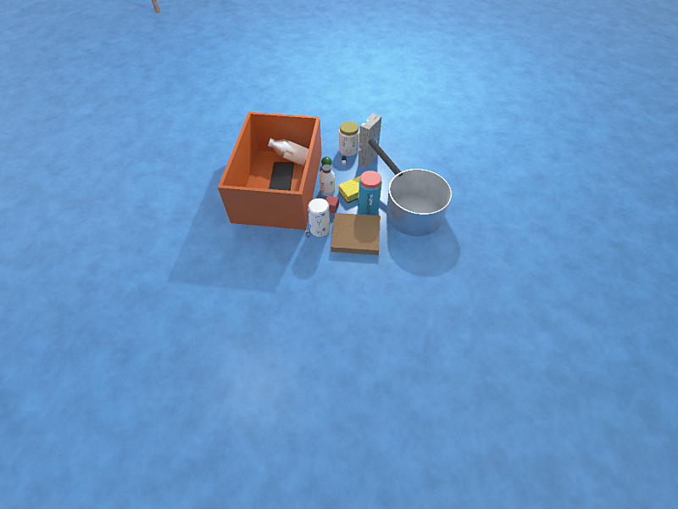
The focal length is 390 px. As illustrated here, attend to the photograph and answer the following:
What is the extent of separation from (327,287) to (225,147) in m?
0.763

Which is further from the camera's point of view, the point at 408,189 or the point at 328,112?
the point at 328,112

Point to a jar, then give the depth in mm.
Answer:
[348,138], 1440 mm

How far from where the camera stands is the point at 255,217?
4.213 feet

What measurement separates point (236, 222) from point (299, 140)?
405 millimetres

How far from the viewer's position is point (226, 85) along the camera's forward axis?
179.4 cm

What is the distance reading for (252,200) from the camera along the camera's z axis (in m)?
1.217

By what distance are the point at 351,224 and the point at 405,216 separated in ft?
0.590

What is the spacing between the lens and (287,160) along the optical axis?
4.913 ft

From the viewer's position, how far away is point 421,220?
121.9cm

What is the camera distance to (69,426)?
958 millimetres

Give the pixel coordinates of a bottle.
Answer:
[327,181]

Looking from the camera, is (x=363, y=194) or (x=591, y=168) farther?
(x=591, y=168)

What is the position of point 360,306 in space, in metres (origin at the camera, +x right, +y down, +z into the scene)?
(0.063, 0.153, 1.143)

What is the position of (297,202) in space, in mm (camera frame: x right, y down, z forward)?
(-129, -160, 1199)

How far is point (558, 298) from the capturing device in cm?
115.7

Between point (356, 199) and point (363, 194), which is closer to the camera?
point (363, 194)

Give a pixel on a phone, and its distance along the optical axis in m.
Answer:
(281, 176), 1.438 m

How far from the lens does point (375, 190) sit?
1.244 metres

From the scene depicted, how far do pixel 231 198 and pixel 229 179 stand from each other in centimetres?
7.2
